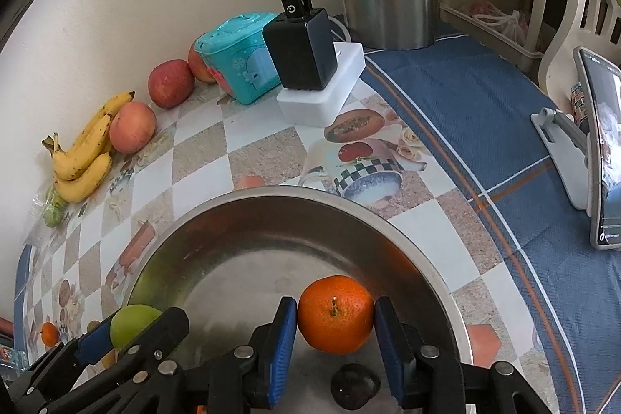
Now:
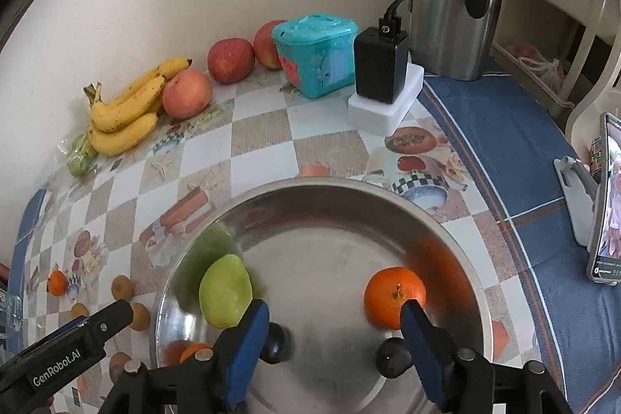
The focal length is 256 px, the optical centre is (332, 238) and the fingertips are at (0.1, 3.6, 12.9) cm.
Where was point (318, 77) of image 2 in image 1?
[247, 80]
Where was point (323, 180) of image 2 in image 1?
[249, 192]
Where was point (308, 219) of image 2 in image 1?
[244, 238]
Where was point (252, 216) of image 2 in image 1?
[189, 244]
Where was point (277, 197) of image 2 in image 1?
[208, 219]
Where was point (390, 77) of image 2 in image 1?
[312, 60]
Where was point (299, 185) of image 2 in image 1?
[226, 202]
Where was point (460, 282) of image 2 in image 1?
[420, 287]
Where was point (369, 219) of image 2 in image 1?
[306, 227]
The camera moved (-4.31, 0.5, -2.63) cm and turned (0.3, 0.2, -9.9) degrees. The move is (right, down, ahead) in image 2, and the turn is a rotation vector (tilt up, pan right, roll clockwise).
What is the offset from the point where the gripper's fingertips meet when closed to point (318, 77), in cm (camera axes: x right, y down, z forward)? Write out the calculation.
Same point in image 1: (247, 80)
Lens distortion: too large to triangulate
Depth ≈ 24.3 cm
Right of the camera ≈ -1.5 cm
Down from the camera ≈ -17.8 cm
From the fingertips = (right, down, depth) - fingertips = (-1.5, -17.8, 24.3) - (0.1, 3.6, 12.9) = (-1.6, -21.4, 11.4) cm
Would the fingertips close on that exact spot? no
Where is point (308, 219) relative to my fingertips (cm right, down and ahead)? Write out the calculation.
Same point in image 1: (244, 238)
Lens distortion: small
Without the rotation = (244, 238) rotated by (-0.3, -0.2, 9.9) degrees = (244, 224)
Shift in x = 244 - 308 = -64 px
Pixels from centre = 244 - 332 = -88 px
Depth = (focal length × move right - pixels from centre × move ahead) / shift = (256 × (-4.31) - (-88) × (-2.63)) / (-64) = (-1103.36 - 231.44) / (-64) = -1334.8 / (-64) = 20.9 cm
Right of the camera = (x - centre x) × depth / focal length = (308 - 332) × 20.9 / 256 = -2.0 cm
Down from the camera = (y - centre y) × depth / focal length = (219 - 238) × 20.9 / 256 = -1.6 cm
From the fingertips = (right, down, depth) - fingertips = (-2.0, -1.6, 20.9) - (0.1, 3.6, 12.9) = (-2.1, -5.2, 8.0) cm
Would the fingertips close on that exact spot? no
